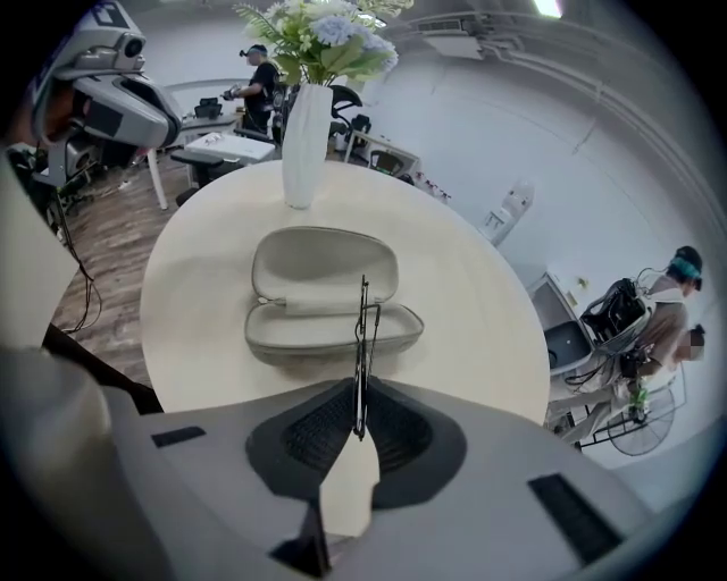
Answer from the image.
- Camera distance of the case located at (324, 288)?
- 7.6 inches
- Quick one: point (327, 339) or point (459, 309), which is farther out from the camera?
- Point (459, 309)
